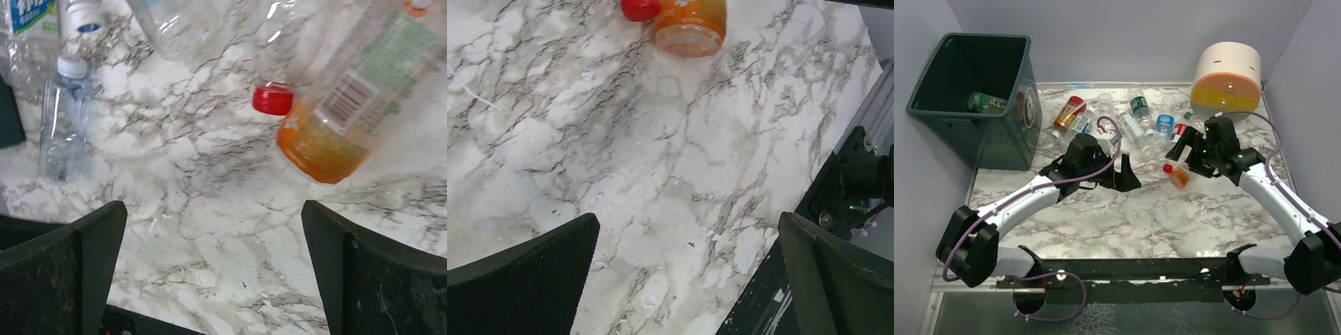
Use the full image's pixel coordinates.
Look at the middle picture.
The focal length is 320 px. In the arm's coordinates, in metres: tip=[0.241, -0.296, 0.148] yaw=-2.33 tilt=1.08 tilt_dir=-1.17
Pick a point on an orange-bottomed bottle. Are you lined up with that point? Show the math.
Orange-bottomed bottle: at (690, 25)
Going straight down, the gripper lands at: (591, 211)
Offset right in the image ≈ 0.058 m
Offset up in the image ≈ 0.151 m
Image right, in the arm's axes = (cos(yaw), sin(yaw)) = (cos(-2.33), sin(-2.33)) = (-0.688, -0.725)
Image up, in the arm's axes = (-sin(yaw), cos(yaw)) = (0.725, -0.688)
Move = offset right × image right + offset up × image up = 0.058 × (-0.688, -0.725) + 0.151 × (0.725, -0.688) = (0.070, -0.146) m
Target = tip + move = (0.241, -0.296) + (0.070, -0.146) = (0.311, -0.442) m
Distance to move = √(0.070² + (-0.146)²) = 0.162 m
Lined up (within 0.02 m)? 0.162 ≥ 0.02, so no
